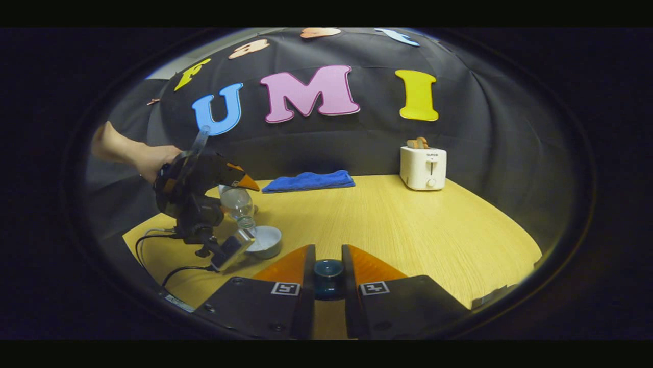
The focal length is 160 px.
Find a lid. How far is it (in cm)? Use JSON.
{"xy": [328, 276], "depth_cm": 9.3}
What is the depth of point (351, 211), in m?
0.42
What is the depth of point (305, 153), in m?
0.68
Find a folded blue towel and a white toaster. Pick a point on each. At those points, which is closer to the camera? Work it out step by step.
Folded blue towel: at (308, 181), depth ≈ 67.2 cm
White toaster: at (423, 167), depth ≈ 44.6 cm
Compare the depths: 44.6 < 67.2
Closer to the camera: white toaster
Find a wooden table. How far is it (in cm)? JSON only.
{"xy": [408, 230], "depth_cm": 30.3}
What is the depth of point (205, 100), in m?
0.56
